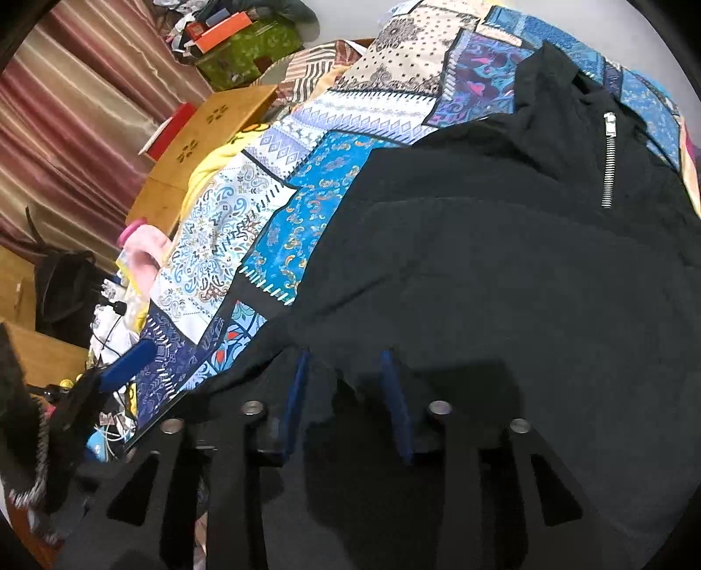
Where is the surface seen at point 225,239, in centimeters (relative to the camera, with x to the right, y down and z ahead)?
(-15.3, -6.6, 32.5)

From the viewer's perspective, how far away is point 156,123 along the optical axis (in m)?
1.021

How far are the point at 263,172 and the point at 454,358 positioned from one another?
34.0 cm

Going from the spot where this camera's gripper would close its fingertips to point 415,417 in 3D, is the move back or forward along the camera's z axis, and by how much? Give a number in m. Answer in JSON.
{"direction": "back", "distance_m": 0.055}

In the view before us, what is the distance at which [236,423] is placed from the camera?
6.9cm

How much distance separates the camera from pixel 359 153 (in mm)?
328

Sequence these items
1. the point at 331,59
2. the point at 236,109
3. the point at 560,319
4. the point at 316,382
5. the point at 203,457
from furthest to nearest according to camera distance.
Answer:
the point at 331,59 → the point at 236,109 → the point at 316,382 → the point at 560,319 → the point at 203,457

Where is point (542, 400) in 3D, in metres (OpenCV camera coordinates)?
(0.120, 0.067, 0.120)

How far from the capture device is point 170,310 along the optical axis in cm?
33.2

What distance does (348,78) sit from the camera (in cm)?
39.1

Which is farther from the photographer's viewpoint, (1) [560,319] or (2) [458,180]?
(2) [458,180]

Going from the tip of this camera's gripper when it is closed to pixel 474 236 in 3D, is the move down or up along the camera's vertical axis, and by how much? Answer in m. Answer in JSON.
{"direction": "up", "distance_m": 0.076}

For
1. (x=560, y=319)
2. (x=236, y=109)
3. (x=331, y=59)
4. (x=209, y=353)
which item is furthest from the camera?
(x=331, y=59)

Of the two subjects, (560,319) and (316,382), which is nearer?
(560,319)

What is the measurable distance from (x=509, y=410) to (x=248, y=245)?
0.322 metres

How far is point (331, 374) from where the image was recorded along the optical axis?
0.647ft

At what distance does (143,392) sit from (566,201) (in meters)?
0.552

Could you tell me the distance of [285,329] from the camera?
0.245 meters

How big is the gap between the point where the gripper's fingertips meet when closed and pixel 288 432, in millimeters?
60

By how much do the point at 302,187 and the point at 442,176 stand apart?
0.199 meters

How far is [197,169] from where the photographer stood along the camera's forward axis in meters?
0.351

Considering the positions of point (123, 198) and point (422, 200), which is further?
point (123, 198)

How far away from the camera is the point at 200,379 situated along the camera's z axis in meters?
0.301

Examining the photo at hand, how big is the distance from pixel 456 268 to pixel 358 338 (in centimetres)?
8.8

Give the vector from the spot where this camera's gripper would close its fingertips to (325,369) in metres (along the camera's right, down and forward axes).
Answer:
(-0.014, 0.025, 0.073)

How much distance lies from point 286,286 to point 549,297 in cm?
24.7

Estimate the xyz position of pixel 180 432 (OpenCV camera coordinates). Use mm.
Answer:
(-49, 43, 61)
